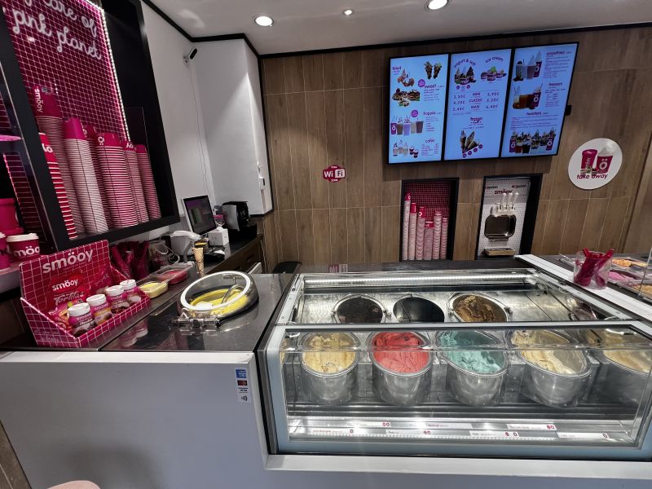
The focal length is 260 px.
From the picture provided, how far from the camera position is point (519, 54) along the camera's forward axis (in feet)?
8.57

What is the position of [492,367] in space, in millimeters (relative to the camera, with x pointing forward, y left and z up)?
(938, -612, -453)

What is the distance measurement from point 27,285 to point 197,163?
2064 mm

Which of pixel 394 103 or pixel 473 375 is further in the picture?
pixel 394 103

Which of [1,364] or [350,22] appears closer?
[1,364]

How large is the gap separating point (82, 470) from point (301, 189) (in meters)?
2.90

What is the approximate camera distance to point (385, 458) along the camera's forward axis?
2.77 ft

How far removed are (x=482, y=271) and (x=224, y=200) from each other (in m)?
2.65

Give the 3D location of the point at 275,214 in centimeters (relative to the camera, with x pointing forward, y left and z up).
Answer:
(343, 67, 40)

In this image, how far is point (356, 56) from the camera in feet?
9.57

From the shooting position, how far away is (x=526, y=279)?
1.27 m

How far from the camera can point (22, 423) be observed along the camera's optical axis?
2.81 feet

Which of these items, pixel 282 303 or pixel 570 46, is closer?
pixel 282 303

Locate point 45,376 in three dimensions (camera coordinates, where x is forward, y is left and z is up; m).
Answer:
(0.80, 0.87, -0.41)

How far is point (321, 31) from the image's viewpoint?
255cm

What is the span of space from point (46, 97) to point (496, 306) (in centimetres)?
234

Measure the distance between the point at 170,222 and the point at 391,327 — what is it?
66.3 inches

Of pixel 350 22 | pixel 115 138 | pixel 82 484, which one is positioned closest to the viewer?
pixel 82 484

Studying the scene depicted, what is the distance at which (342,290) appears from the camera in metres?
1.32

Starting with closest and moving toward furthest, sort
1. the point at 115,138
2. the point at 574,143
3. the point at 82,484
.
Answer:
the point at 82,484 < the point at 115,138 < the point at 574,143

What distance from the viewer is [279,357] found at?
789mm

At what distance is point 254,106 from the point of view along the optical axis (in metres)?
2.79

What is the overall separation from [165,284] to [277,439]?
0.93 m
